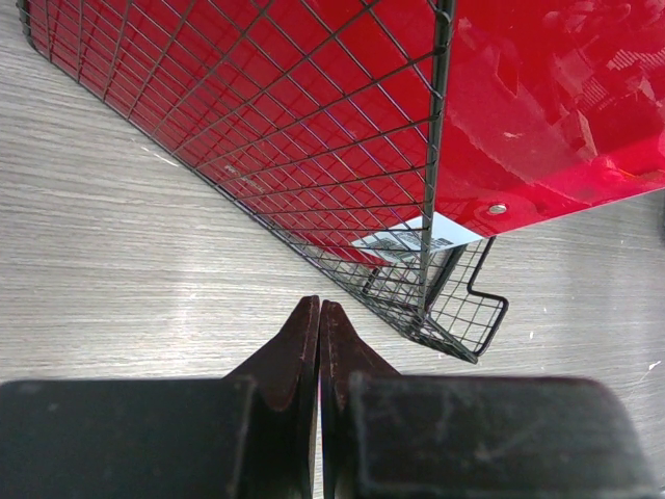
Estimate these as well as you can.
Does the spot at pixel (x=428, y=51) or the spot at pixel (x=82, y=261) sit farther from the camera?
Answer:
The spot at pixel (x=82, y=261).
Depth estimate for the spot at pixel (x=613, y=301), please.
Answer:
Roughly 48.8 cm.
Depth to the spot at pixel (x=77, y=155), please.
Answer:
Roughly 23.3 cm.
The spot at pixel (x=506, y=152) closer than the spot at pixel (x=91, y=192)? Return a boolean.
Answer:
True
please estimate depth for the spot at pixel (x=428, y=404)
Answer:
Roughly 3.2 cm.
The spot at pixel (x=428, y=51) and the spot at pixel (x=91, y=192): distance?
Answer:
Roughly 20.1 cm.
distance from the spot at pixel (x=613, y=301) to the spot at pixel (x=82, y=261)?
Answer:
Roughly 50.8 cm.
